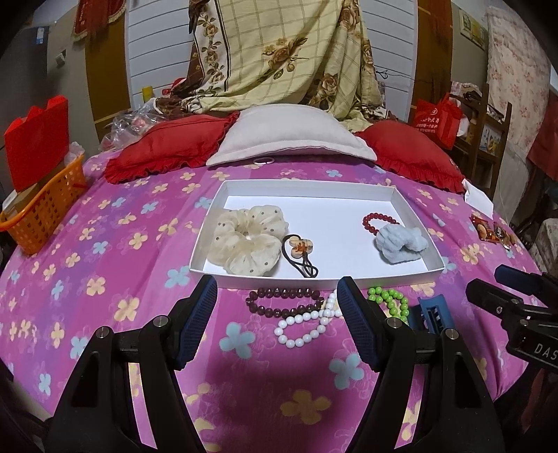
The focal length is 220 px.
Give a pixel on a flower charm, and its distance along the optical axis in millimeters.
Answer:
(299, 252), 281 millimeters

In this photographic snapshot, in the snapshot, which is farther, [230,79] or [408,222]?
[230,79]

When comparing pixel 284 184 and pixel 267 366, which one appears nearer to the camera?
pixel 267 366

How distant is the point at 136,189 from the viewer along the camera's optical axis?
0.435 m

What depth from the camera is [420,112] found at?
101.6cm

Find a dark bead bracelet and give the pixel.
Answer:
(284, 303)

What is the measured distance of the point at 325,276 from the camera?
262 millimetres

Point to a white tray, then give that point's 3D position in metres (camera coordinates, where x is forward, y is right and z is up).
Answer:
(348, 194), at (0.392, 0.139, 0.063)

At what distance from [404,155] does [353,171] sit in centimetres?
17.7

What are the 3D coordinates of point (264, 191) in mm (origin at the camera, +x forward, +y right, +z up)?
(393, -22, 67)

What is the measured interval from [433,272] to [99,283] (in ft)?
1.559

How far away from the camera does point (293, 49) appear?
750 millimetres

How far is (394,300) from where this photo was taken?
23.0 centimetres

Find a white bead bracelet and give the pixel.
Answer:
[307, 328]

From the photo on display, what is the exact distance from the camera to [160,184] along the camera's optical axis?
444 millimetres

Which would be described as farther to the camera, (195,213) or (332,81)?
(332,81)

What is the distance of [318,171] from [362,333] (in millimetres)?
446

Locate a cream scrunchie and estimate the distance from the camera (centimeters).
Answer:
[246, 239], 27.1 centimeters

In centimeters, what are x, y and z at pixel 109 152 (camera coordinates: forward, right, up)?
(63.7, -67.3, 30.6)

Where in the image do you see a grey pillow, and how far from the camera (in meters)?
(289,136), 0.481 meters

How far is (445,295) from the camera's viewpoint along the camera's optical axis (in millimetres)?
224

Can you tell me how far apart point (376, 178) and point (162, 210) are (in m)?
0.476

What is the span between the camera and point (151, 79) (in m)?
0.853
